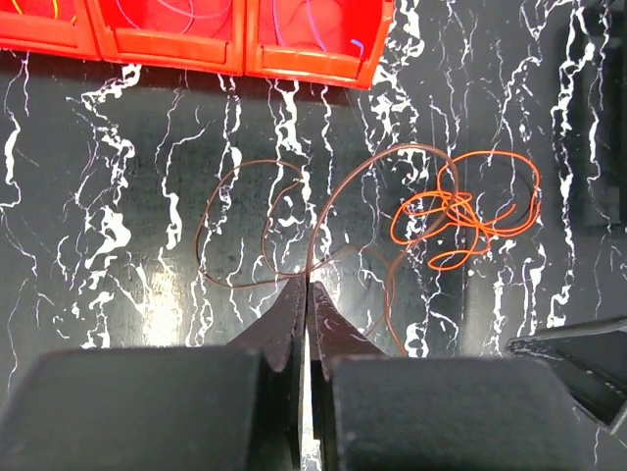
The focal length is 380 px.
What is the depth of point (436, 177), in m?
0.406
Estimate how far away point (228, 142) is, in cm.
37.1
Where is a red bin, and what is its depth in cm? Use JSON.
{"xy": [323, 41], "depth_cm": 38.4}
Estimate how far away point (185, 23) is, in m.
0.361
